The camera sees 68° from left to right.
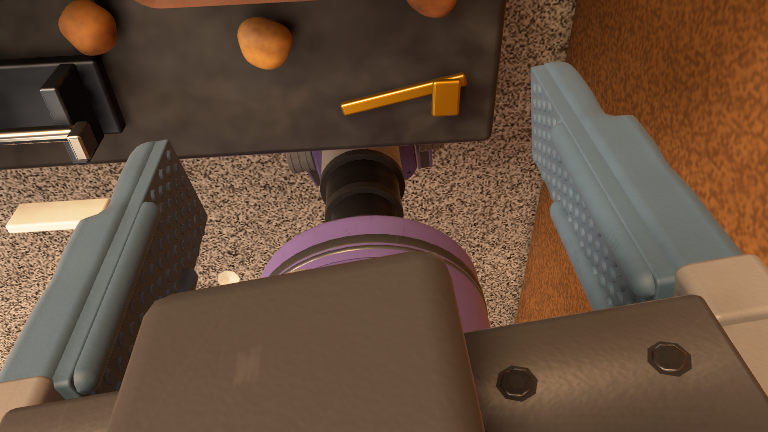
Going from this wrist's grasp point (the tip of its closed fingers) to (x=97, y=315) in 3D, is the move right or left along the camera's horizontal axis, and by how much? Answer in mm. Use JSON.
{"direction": "left", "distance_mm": 45}

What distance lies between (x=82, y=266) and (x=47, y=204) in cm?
60.6

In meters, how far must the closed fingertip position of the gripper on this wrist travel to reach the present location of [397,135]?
0.470

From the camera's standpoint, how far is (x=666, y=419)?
0.201ft

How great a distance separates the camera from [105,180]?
176.8 cm

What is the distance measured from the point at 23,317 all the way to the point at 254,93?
6.717 ft

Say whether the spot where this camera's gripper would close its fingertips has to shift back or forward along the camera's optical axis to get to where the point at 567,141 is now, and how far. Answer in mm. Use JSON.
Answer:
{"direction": "back", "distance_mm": 38}

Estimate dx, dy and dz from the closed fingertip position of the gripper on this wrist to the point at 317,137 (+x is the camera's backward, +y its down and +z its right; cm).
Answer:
(-45.9, -6.5, -6.4)

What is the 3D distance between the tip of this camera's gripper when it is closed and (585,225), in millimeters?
65

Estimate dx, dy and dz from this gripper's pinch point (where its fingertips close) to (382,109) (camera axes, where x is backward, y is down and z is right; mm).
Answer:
(-442, -92, 6)

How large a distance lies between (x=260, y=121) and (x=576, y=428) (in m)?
0.570

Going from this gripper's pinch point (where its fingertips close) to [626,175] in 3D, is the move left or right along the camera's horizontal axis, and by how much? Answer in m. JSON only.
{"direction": "right", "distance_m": 0.052}

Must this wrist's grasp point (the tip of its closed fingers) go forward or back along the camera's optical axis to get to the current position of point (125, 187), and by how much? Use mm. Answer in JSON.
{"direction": "back", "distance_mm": 22}

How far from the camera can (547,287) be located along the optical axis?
1900 mm

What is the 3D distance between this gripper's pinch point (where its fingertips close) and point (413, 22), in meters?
0.419

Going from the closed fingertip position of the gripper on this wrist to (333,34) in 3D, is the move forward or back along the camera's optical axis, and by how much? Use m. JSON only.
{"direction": "forward", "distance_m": 0.386}

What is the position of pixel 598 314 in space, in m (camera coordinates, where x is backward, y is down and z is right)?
(-0.073, 0.013, 0.027)

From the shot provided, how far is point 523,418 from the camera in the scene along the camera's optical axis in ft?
0.211

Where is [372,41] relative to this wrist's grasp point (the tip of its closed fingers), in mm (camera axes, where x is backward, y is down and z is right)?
(-393, -149, -4)

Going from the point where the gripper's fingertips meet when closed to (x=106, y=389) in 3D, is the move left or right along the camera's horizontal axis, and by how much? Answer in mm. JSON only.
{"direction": "left", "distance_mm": 43}
